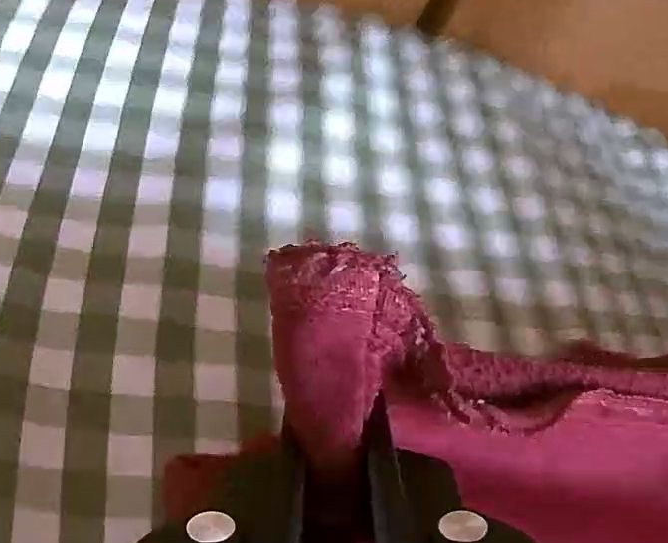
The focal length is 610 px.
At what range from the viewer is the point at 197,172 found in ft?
0.843

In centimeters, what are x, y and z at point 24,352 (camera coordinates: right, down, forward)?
(-10.2, 2.7, 18.4)

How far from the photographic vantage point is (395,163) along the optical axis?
30.7 centimetres

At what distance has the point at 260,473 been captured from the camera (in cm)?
9.1

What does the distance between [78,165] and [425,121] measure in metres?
0.188

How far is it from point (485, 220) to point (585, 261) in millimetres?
67

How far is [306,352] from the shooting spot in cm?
11.5

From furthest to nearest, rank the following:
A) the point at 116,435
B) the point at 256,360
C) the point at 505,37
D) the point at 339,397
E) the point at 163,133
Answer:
the point at 505,37 > the point at 163,133 > the point at 256,360 > the point at 116,435 > the point at 339,397

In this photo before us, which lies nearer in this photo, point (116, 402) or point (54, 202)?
point (116, 402)

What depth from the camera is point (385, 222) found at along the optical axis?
28.1cm

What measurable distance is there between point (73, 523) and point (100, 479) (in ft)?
0.055

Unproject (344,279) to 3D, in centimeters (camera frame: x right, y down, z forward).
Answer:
(0.2, 0.2, 12.1)

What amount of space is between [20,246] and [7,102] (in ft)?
0.268

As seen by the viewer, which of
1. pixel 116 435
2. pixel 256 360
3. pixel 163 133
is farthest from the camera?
pixel 163 133

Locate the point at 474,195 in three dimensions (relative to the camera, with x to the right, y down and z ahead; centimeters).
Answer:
(7.4, -4.0, 31.6)

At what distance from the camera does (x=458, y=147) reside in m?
0.332

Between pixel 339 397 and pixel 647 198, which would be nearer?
pixel 339 397

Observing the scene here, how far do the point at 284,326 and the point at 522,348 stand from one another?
180mm

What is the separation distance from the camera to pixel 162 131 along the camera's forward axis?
26.4cm

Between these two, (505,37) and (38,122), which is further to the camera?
(505,37)

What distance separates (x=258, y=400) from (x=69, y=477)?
0.071m

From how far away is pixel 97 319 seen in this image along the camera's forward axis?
20.3cm

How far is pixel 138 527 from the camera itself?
0.166m
